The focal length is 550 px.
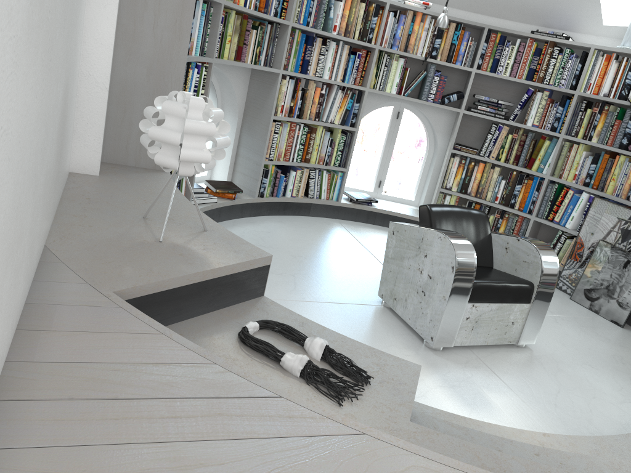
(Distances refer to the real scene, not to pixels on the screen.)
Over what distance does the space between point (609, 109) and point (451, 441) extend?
13.2 feet

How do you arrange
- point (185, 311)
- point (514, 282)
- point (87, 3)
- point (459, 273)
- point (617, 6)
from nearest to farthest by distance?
point (185, 311) < point (87, 3) < point (459, 273) < point (514, 282) < point (617, 6)

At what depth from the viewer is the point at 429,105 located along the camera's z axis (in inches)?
202

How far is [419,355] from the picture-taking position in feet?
10.1

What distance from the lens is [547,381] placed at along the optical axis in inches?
123

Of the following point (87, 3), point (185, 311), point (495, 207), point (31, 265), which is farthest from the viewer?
point (495, 207)

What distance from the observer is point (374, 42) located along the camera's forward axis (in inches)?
194

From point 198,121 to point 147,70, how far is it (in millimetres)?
1048

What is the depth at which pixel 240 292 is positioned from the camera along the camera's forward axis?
6.60ft

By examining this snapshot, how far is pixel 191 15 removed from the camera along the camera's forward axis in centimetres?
270

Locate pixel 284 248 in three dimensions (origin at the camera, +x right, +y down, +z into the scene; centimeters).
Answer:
(-24, 22, 423)

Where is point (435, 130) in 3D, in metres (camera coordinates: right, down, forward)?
(1.22, -0.91, 5.54)

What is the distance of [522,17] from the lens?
5.08m

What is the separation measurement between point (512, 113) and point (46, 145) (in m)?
4.71

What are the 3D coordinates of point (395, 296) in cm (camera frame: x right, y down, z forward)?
(51, 49, 348)

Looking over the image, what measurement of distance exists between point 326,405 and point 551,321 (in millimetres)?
3015

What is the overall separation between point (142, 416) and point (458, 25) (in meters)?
4.72

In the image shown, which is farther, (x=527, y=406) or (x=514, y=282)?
(x=514, y=282)

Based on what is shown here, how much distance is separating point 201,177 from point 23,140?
384 centimetres

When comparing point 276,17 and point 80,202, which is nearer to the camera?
point 80,202

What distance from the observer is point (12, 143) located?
3.07ft

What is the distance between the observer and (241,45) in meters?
4.10

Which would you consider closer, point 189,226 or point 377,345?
point 189,226
